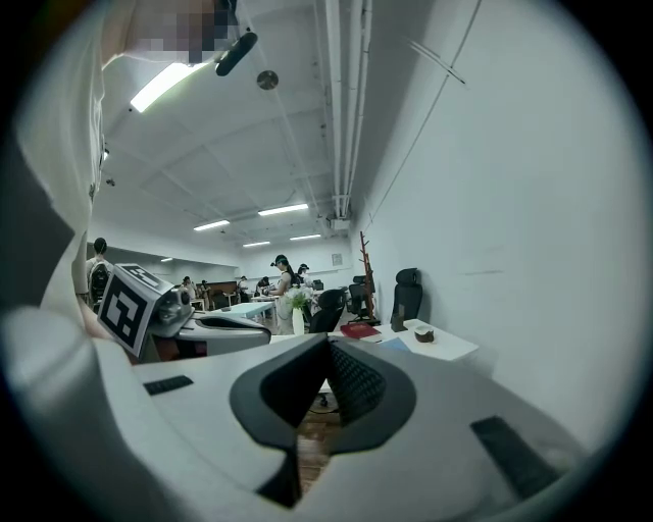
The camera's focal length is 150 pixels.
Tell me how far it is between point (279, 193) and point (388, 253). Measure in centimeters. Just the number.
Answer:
308.4
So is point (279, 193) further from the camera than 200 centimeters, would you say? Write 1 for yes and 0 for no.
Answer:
1
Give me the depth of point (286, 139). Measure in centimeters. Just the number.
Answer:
219.1
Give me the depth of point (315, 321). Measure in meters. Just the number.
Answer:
1.005
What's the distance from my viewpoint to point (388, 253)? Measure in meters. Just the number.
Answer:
2.137
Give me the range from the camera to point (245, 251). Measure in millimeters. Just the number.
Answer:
5103
